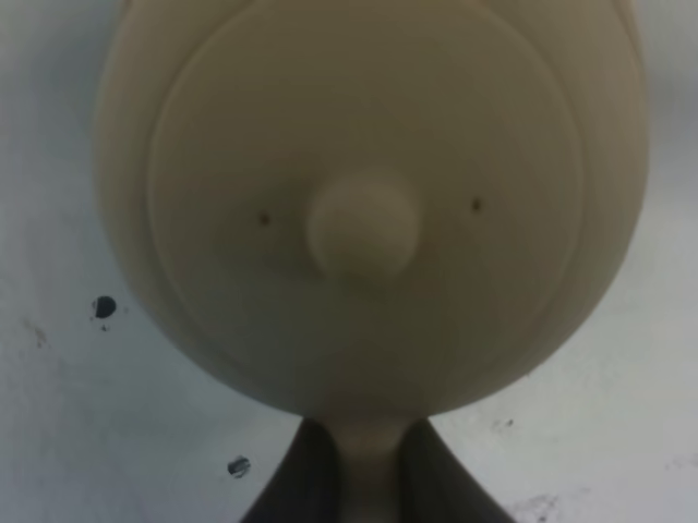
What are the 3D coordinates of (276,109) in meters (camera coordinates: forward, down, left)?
(0.085, -0.019, 0.009)

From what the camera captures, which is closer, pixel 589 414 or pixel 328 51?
pixel 328 51

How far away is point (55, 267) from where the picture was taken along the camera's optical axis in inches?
6.48

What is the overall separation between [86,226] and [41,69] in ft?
0.123

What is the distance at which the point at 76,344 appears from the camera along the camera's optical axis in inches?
6.61

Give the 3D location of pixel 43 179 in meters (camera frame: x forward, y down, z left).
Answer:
(0.160, -0.019, 0.073)

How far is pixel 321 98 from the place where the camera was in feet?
0.277

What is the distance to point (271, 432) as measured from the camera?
170mm

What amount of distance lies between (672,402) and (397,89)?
0.125m

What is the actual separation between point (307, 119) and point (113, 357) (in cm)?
10.8

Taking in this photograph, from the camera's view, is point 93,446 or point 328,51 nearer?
point 328,51

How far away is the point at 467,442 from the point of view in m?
0.169

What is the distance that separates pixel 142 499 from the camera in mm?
176

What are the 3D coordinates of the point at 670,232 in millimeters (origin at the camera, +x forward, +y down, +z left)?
(157, -6, -76)

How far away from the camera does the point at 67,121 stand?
15.7 cm

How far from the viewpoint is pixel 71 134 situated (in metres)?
0.158

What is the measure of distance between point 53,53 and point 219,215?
0.297ft

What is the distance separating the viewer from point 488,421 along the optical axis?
0.549 ft

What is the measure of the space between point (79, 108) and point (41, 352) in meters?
0.062

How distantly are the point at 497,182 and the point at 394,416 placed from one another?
39 mm
